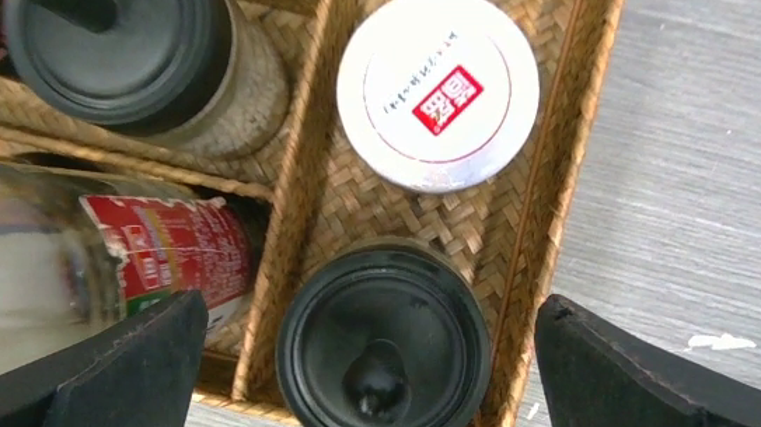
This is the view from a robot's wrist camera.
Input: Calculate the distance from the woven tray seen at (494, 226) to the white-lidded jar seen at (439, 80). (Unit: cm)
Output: 11.0 centimeters
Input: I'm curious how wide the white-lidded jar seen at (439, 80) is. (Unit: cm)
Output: 6.1 centimeters
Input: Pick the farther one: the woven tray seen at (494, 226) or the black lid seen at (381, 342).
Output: the woven tray
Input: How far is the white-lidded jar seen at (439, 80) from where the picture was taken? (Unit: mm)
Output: 182 millimeters
